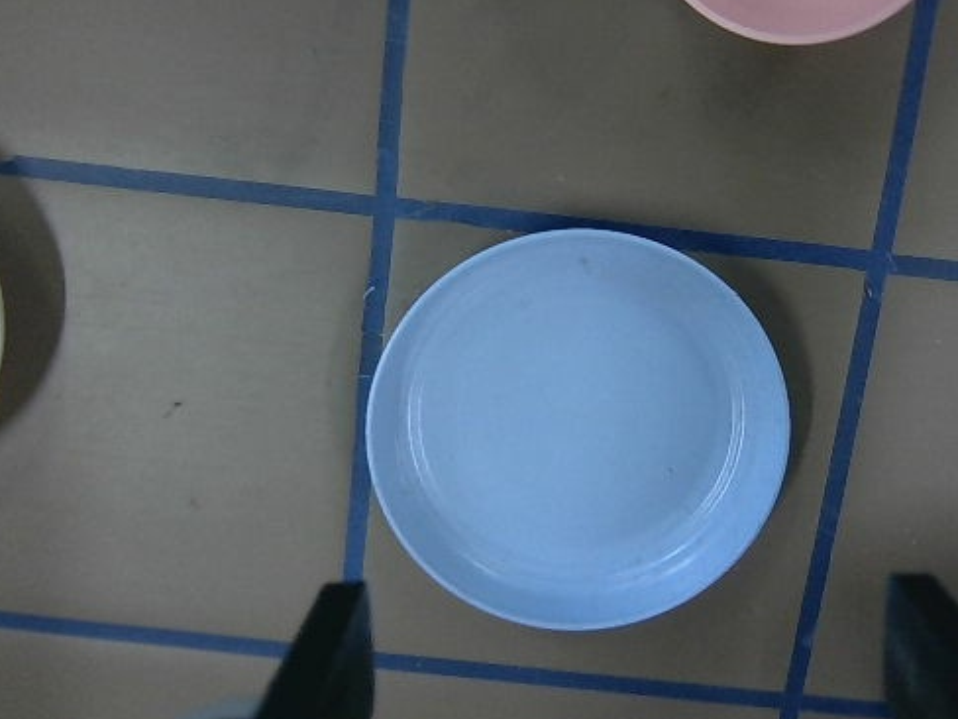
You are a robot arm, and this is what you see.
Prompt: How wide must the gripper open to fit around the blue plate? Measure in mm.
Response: 200

